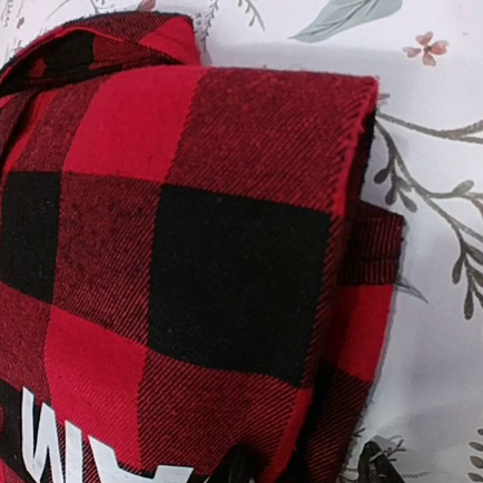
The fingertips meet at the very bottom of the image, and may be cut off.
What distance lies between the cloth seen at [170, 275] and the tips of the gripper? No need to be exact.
2 inches

